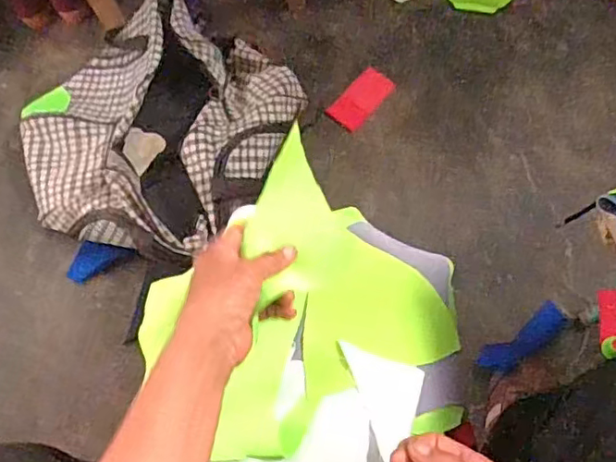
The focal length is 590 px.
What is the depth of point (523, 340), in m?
0.859
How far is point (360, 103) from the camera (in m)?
1.110
